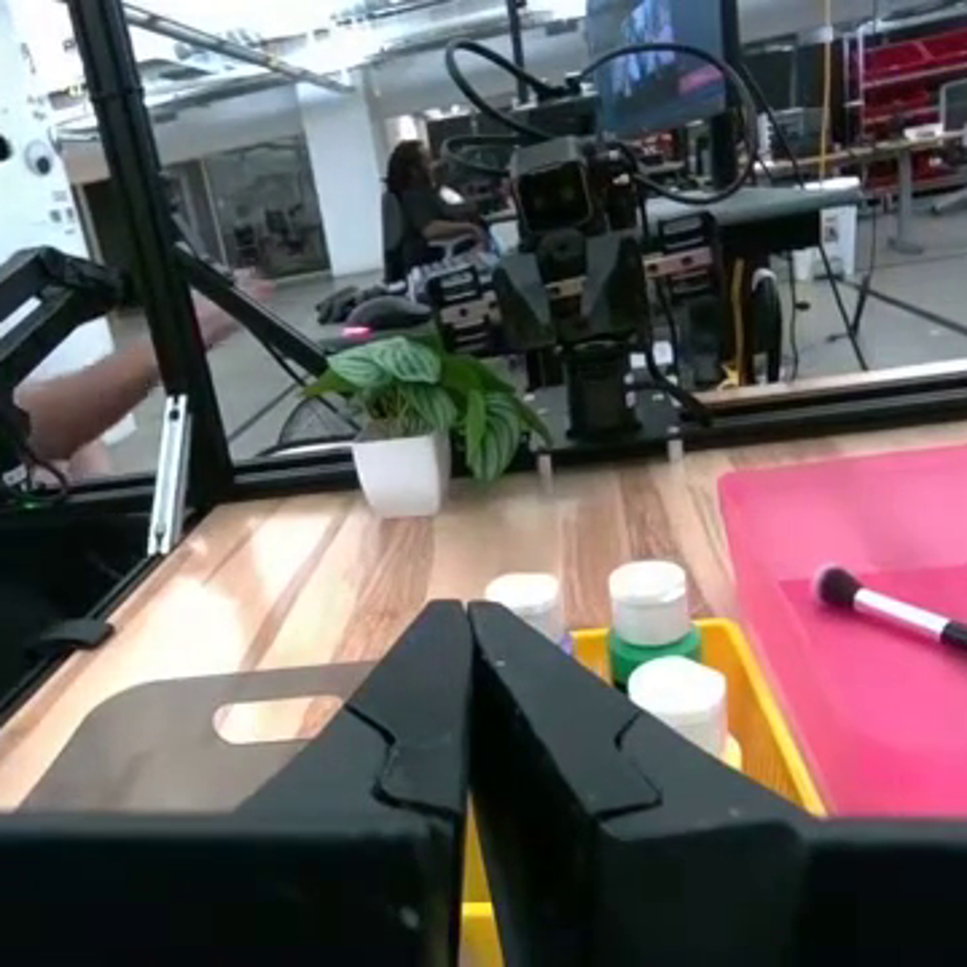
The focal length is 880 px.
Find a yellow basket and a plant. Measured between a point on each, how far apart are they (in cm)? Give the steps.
Yellow basket: at (756, 702), depth ≈ 31.2 cm
Plant: at (423, 390), depth ≈ 64.8 cm
Gap across the image ≈ 18.1 cm
Depth gap = 64.8 − 31.2 = 33.6 cm
Straight-line distance = √(gap across the image² + depth gap²) = √(18.1² + 33.6²) = 38.2 cm
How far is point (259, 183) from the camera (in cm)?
457.4
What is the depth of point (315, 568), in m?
0.642
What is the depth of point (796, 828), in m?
0.036
